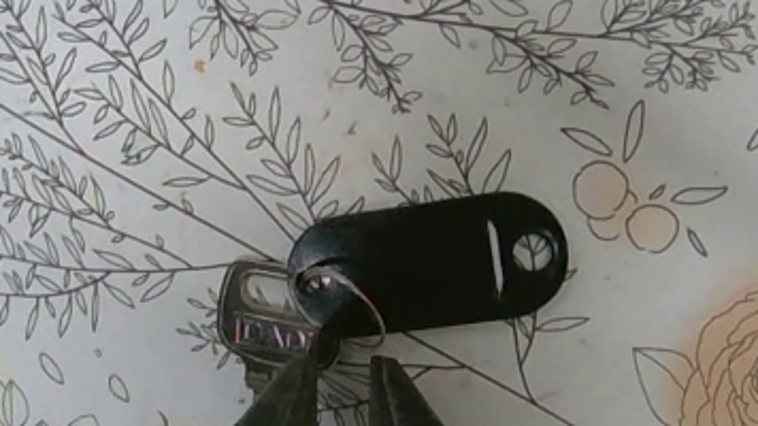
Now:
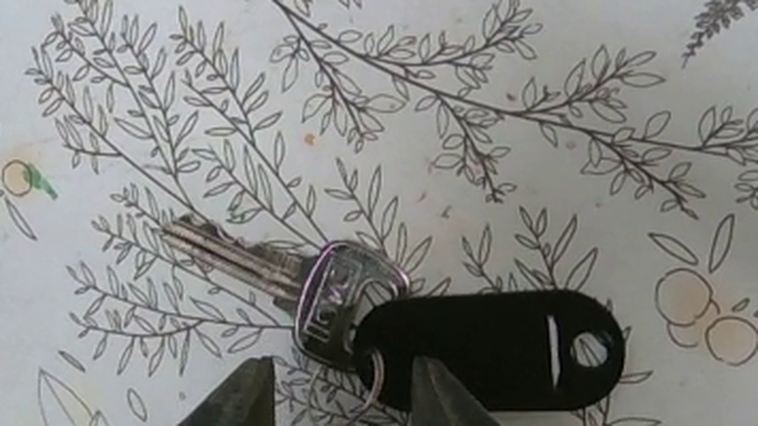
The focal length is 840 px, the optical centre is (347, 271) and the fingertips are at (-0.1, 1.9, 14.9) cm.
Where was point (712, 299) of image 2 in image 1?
[629, 189]
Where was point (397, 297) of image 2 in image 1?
[314, 222]
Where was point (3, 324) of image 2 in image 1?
out of view
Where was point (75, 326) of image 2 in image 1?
out of view
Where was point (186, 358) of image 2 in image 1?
[97, 313]
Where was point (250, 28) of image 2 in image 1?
out of view
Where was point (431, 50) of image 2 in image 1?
out of view
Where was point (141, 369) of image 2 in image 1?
[51, 331]
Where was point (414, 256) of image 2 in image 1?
[324, 178]
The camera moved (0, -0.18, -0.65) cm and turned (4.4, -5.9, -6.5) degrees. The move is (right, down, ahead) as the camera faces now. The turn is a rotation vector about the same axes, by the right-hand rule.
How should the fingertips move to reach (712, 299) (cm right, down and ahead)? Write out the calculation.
In image 1: (629, 189)
Lens distortion: small, but there's too little parallax to triangulate reliably
Depth by eye ≈ 13.8 cm
Right of the camera = (x − centre x) × depth ÷ focal length = (712 − 347) × 13.8 ÷ 840 = 6.0 cm
Down from the camera = (y − centre y) × depth ÷ focal length = (299 − 271) × 13.8 ÷ 840 = 0.5 cm
From the fingertips = (right, down, depth) − fingertips = (6.0, 0.5, 13.8) − (-0.1, 1.9, 14.9) = (6.1, -1.4, -1.1) cm
Between the fingers? no
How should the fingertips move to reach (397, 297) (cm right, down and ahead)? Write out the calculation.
In image 1: (314, 222)
Lens distortion: small
With the camera's turn undone = (314, 222) rotated by (-4.4, 5.9, 6.5) degrees = (403, 288)
Parallax in y = 288 − 297 = -9 px, too small to triangulate
Depth by eye ≈ 15.7 cm
Right of the camera = (x − centre x) × depth ÷ focal length = (397 − 347) × 15.7 ÷ 840 = 0.9 cm
Down from the camera = (y − centre y) × depth ÷ focal length = (297 − 271) × 15.7 ÷ 840 = 0.5 cm
From the fingertips = (right, down, depth) − fingertips = (0.9, 0.5, 15.7) − (-0.1, 1.9, 14.9) = (1.0, -1.4, 0.8) cm
Between the fingers? no
